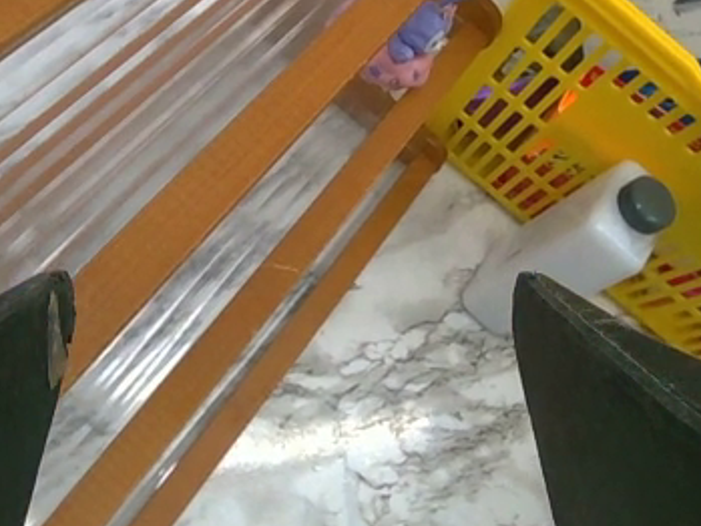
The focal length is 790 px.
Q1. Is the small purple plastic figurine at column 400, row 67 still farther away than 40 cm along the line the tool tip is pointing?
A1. no

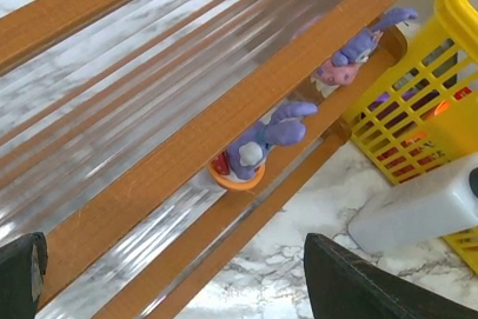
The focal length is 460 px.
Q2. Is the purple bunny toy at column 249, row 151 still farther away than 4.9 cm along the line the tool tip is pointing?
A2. yes

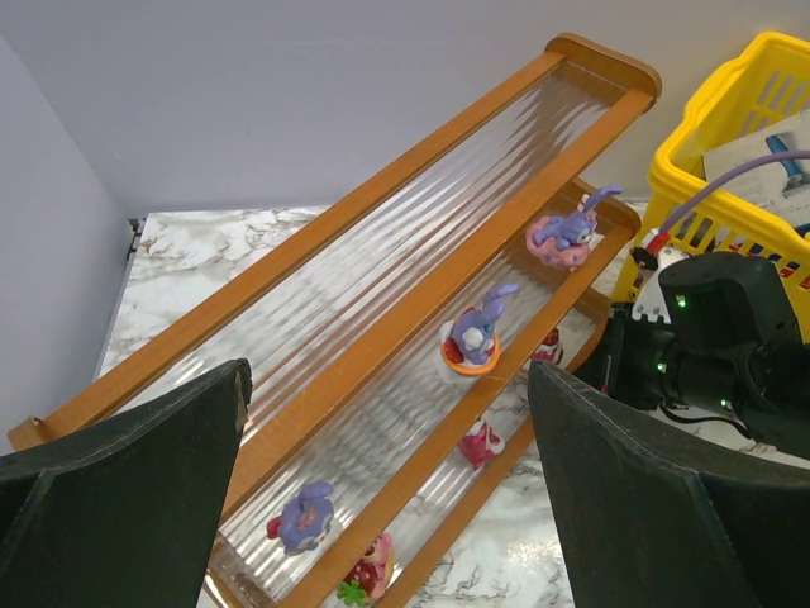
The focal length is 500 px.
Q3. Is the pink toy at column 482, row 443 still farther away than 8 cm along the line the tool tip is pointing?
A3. yes

